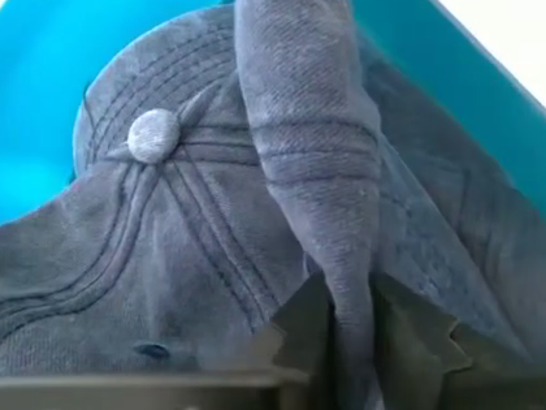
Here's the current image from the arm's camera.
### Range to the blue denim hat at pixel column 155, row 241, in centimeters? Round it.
13cm

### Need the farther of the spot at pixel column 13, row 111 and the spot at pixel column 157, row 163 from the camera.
the spot at pixel column 13, row 111

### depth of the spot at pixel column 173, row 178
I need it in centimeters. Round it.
13cm

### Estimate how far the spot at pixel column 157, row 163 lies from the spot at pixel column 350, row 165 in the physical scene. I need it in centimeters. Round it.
6cm

